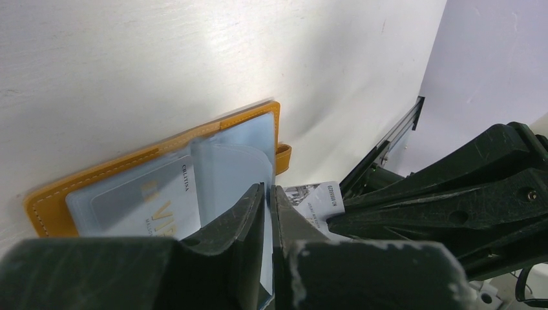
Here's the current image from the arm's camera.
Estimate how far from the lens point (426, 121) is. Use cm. 70.4 cm
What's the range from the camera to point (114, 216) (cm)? 13.6 cm
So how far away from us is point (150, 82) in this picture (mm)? 133 mm
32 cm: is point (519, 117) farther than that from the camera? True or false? True
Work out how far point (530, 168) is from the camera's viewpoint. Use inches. 5.6 in
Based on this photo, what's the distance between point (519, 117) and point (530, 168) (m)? 0.578 m
